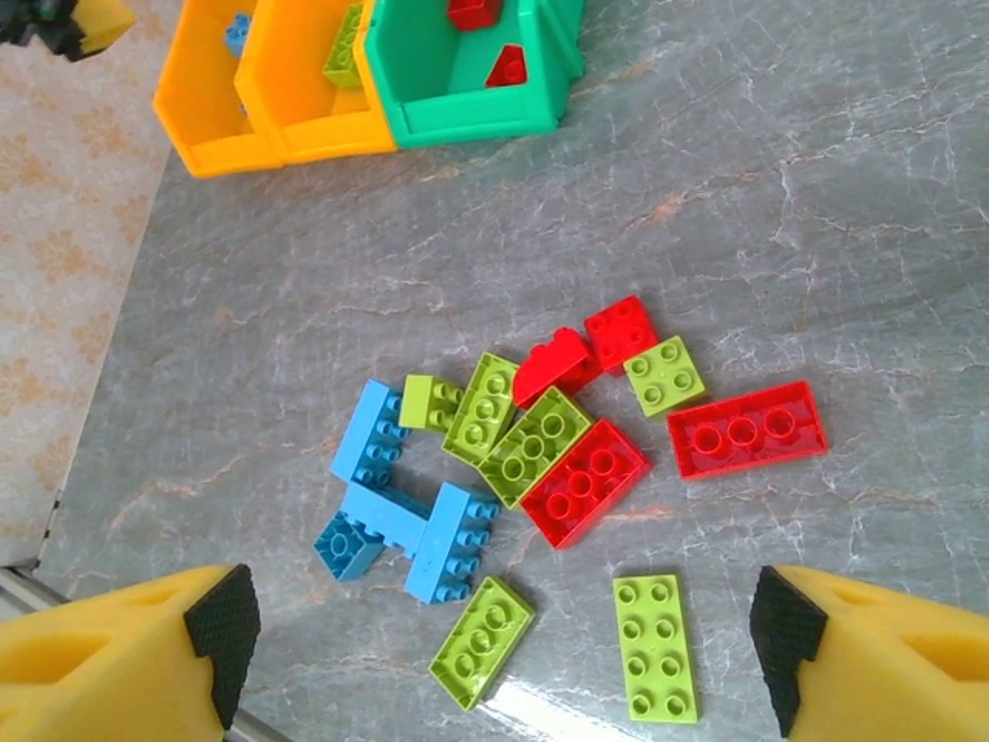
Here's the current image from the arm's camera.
With scissors working up from the picture's bottom, which of the lime green brick at (x=654, y=642) or the red lego at (x=770, y=425) do they reach first? Answer: the lime green brick
If a grasp were aimed at the exact centre of this view, on which side of the red lego at (x=770, y=425) would the gripper close, right or left? Answer: left
